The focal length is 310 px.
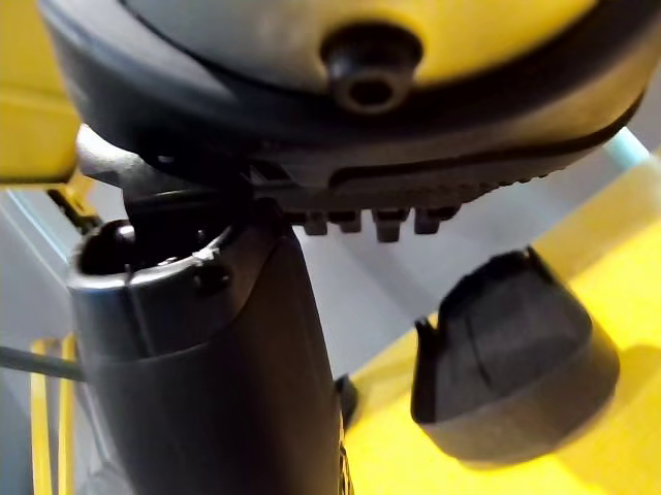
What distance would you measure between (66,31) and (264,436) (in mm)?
80

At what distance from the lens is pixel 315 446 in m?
0.080

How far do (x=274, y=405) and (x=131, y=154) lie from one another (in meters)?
0.062

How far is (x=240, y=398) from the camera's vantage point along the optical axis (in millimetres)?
55

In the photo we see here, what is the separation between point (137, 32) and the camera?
0.048m

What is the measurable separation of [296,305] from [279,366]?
0.014m

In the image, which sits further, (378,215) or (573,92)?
(378,215)

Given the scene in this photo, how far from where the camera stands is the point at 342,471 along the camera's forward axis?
0.105 metres

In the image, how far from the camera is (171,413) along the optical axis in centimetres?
5.2

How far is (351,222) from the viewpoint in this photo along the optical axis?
0.102 m

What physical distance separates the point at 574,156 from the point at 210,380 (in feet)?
0.269

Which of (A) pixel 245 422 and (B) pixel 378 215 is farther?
(B) pixel 378 215

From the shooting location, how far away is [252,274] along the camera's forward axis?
0.198ft

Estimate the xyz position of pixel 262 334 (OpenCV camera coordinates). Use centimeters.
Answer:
(-1.4, 1.6, 6.0)

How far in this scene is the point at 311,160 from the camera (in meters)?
0.058

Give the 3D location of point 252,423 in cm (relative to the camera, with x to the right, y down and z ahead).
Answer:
(-1.6, 3.3, 6.0)

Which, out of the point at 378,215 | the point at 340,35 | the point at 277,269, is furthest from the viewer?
the point at 378,215

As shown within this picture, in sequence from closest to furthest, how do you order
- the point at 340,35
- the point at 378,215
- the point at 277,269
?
the point at 340,35 → the point at 277,269 → the point at 378,215

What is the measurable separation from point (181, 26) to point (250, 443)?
0.075 m

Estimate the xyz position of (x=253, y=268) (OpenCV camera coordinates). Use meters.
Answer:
(-0.016, 0.003, 0.061)

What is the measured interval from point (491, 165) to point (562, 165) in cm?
1.9

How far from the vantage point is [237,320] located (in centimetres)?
5.4
